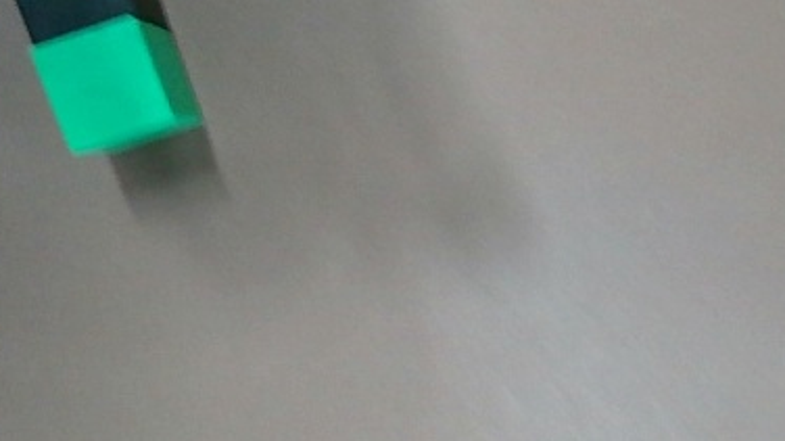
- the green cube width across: 44 millimeters
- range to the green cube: 247 millimeters
